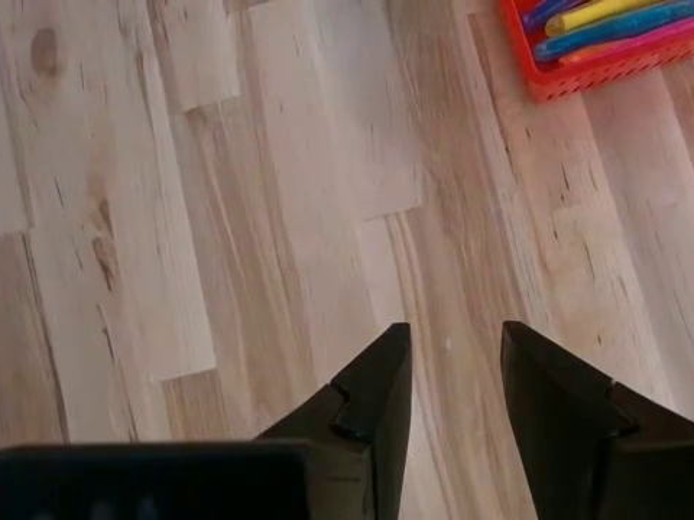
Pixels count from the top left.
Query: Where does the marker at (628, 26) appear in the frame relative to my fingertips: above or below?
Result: above
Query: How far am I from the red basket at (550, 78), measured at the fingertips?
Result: 5.4 in
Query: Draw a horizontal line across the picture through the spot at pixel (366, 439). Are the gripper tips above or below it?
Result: above
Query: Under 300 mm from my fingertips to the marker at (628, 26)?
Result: yes
